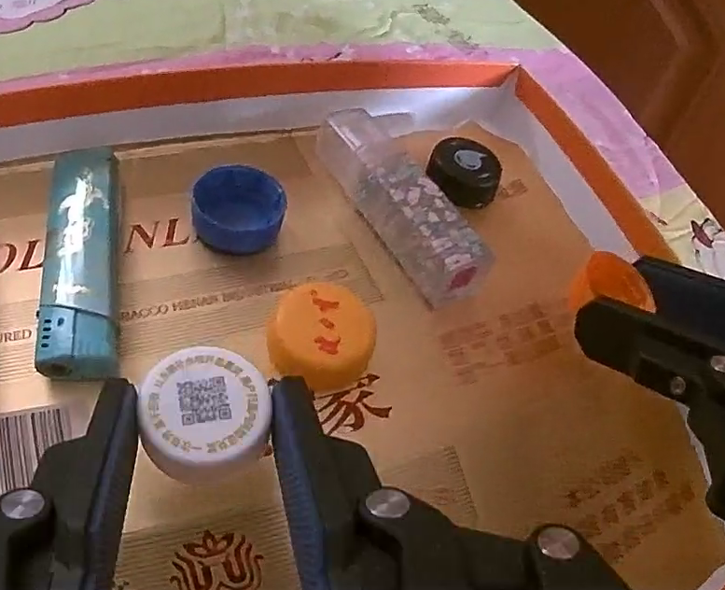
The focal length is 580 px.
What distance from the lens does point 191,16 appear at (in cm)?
26.1

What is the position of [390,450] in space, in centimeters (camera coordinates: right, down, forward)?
(0.9, 4.2, 15.3)

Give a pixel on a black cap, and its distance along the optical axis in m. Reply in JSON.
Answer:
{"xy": [467, 171], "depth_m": 0.215}

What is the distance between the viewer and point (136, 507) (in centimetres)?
12.4

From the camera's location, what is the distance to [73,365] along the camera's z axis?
0.13 m

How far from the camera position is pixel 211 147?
0.659 ft

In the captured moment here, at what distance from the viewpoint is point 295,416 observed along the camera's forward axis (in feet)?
0.35

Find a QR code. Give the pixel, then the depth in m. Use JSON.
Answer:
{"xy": [205, 400], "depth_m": 0.116}

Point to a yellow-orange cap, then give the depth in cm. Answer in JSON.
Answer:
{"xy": [321, 330], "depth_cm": 15.3}

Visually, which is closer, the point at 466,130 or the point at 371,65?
the point at 371,65

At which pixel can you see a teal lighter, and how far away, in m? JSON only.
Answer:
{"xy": [78, 267], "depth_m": 0.142}

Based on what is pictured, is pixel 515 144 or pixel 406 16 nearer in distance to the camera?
pixel 515 144

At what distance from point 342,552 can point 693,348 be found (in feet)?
0.36

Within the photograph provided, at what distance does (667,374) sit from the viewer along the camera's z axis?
0.13m

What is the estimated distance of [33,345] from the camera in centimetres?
13.8

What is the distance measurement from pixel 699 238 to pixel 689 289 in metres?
0.14

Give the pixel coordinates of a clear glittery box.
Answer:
(410, 206)

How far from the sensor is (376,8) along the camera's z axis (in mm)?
318

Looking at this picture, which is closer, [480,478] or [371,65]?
[480,478]

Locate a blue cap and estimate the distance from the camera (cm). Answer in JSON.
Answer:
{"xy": [240, 209], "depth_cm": 18.0}

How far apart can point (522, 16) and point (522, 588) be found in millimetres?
407

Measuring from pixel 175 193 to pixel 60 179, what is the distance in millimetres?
40

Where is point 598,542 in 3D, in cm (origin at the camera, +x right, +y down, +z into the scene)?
(7.8, 7.6, 15.8)
